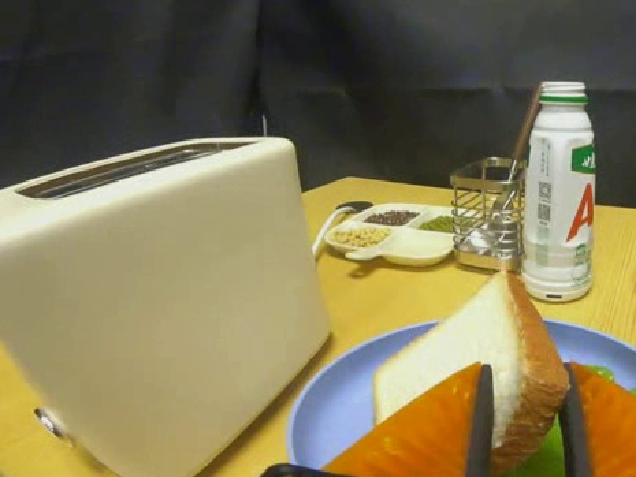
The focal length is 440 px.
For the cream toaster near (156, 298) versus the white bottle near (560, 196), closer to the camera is the cream toaster.
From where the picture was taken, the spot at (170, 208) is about 200 mm away.
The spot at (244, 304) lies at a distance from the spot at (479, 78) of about 591 mm.
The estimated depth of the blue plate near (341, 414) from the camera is 238 mm.
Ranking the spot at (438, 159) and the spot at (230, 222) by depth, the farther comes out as the spot at (438, 159).
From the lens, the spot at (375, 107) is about 778 mm away.
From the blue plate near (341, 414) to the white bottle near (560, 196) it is 249 mm.
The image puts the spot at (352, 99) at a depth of 805 mm.
